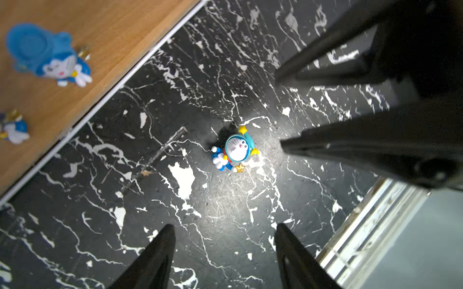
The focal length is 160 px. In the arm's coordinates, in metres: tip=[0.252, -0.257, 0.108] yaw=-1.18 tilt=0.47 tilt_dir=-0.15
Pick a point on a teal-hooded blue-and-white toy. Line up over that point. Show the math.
Teal-hooded blue-and-white toy: pixel (42, 52)
Going straight down, the gripper lands at: (206, 181)
Gap right in the image ≈ -0.112 m
Gap up in the image ≈ 0.104 m
Image right, in the arm's axes = (cos(yaw), sin(yaw)) = (cos(-1.18), sin(-1.18)) = (0.381, -0.925)
Image up, in the arm's axes = (-sin(yaw), cos(yaw)) = (0.925, 0.381)
Move = gap right × image right + gap up × image up = -0.112 × (0.381, -0.925) + 0.104 × (0.925, 0.381) = (0.054, 0.143) m
Target = tip + move = (0.252, -0.257) + (0.054, 0.143) = (0.306, -0.114) m
Distance to move = √(0.054² + 0.143²) = 0.153 m
Lined up before moving (within 0.02 m)? 0.153 ≥ 0.02, so no
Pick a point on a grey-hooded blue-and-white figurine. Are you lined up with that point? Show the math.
Grey-hooded blue-and-white figurine: pixel (238, 149)
Going straight down, the gripper lands at: (206, 181)
Gap right in the image ≈ 0.031 m
Gap up in the image ≈ 0.036 m
Image right, in the arm's axes = (cos(yaw), sin(yaw)) = (cos(-1.18), sin(-1.18)) = (0.381, -0.925)
Image up, in the arm's axes = (-sin(yaw), cos(yaw)) = (0.925, 0.381)
Move = gap right × image right + gap up × image up = 0.031 × (0.381, -0.925) + 0.036 × (0.925, 0.381) = (0.045, -0.015) m
Target = tip + move = (0.252, -0.257) + (0.045, -0.015) = (0.297, -0.272) m
Distance to move = √(0.045² + (-0.015)²) = 0.047 m
Lined up (within 0.02 m)? 0.047 ≥ 0.02, so no
